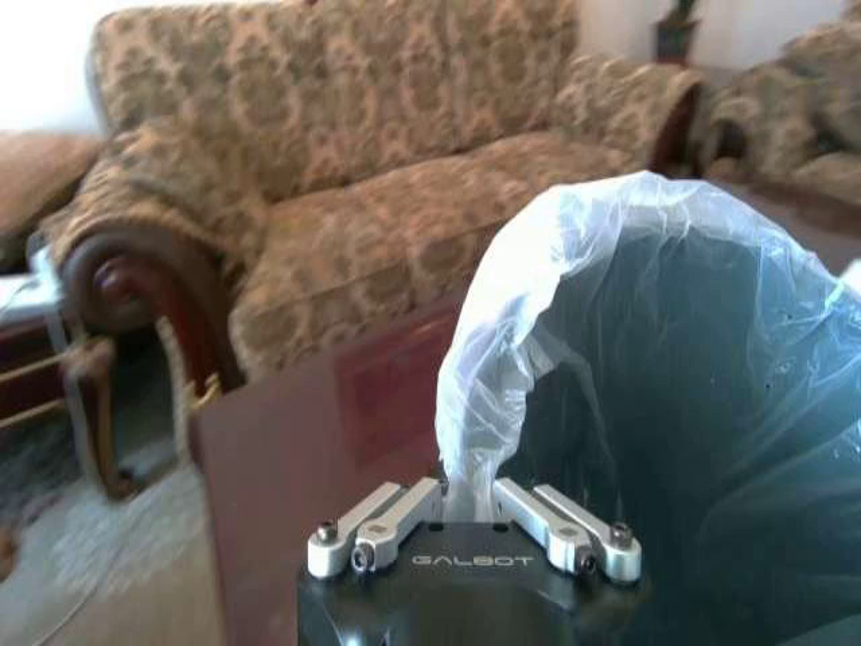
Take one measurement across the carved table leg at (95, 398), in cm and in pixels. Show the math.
True size: about 40.8 cm
Edge pixels: (85, 343), (114, 498)
Apparent size = sqrt((114 - 85)^2 + (498 - 343)^2) = 158 px
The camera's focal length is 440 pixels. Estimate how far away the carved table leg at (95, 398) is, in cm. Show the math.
Distance = focal length * true size / apparent size = 440 * 40.8 / 158 = 113.6 cm
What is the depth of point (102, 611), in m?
1.11
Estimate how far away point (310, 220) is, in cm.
153.1
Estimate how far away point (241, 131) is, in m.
1.59
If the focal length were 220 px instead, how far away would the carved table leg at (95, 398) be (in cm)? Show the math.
Distance = focal length * true size / apparent size = 220 * 40.8 / 158 = 56.8 cm
